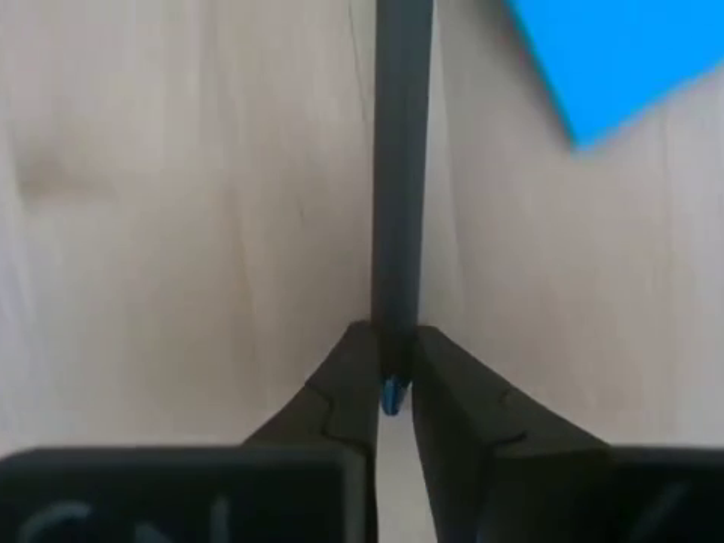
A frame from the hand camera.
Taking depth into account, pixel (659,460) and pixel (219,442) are 10 cm apart.
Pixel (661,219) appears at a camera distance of 11 cm.
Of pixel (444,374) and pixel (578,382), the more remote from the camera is pixel (578,382).
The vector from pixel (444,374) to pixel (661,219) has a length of 6 cm.
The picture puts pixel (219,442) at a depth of 11 cm.
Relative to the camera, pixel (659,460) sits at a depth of 4 cm.
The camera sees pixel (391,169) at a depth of 10 cm.
